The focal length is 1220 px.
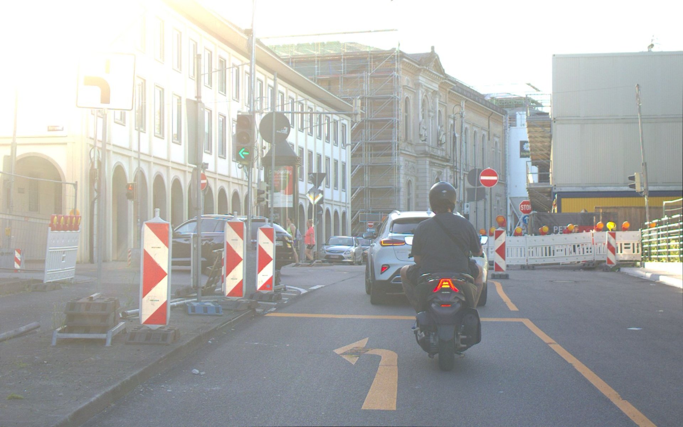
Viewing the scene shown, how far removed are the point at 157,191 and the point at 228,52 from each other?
13.2 metres

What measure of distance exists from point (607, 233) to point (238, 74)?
1120 inches

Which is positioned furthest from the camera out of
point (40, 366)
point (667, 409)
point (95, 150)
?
point (95, 150)

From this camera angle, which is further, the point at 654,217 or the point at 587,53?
the point at 587,53

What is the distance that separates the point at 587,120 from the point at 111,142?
66.1 feet

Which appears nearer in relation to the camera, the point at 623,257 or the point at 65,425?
the point at 65,425

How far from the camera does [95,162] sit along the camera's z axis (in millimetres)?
42143

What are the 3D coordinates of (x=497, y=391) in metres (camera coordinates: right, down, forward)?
(1.31, 1.50, 10.09)

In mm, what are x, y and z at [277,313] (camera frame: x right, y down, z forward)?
(-866, 1451, 17030)

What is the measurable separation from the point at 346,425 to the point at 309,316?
8.31m

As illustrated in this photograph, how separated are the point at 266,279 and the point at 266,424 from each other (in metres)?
11.0

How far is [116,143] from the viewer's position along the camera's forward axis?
1746 inches

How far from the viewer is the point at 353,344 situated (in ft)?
43.8

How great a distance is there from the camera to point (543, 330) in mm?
15349

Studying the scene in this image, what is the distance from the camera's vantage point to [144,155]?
47.7 m

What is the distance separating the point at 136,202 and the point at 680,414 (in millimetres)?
39594

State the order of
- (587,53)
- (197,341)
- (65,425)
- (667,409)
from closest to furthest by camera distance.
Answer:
(65,425)
(667,409)
(197,341)
(587,53)

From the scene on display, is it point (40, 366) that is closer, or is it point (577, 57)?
point (40, 366)

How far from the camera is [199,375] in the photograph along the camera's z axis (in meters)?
10.5

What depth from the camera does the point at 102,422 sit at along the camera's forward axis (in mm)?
8299

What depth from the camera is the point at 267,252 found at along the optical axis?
19.3 meters

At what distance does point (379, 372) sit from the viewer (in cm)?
1110

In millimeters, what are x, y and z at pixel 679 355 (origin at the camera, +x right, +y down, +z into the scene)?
(3596, 1534, 12865)
